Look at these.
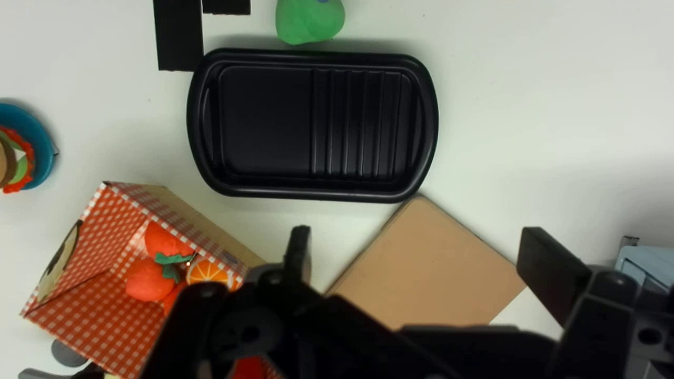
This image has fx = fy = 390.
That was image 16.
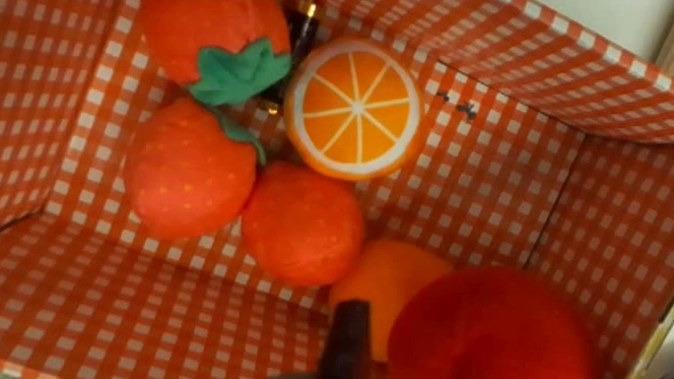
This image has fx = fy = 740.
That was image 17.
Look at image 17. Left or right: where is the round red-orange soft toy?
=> Right
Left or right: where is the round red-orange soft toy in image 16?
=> Left
